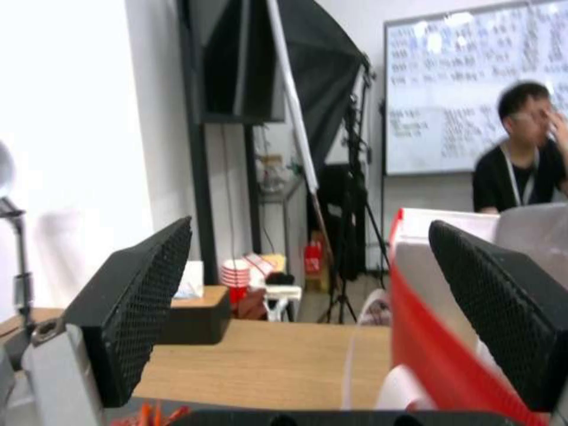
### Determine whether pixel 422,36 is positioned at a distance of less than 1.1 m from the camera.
nope

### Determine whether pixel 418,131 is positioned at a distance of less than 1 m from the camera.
nope

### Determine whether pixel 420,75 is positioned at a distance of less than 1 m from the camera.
nope

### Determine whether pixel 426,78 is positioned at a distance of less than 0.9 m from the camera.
nope

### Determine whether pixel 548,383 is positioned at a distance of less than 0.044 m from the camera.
nope

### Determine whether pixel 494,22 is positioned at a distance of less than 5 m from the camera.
yep

